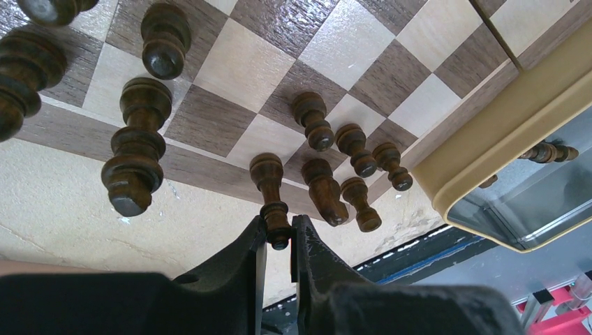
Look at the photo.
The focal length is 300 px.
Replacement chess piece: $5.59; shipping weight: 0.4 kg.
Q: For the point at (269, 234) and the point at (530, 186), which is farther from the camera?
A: the point at (530, 186)
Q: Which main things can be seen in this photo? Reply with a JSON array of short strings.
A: ["chessboard", "dark wooden chess pieces", "tan-rimmed container", "black gripper fingers"]
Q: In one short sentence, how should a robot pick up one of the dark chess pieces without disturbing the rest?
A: Grip it gently around its narrow part and lift it straight up, clear of its neighbours.
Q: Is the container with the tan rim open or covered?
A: Open
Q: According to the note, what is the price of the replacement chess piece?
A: $5.59
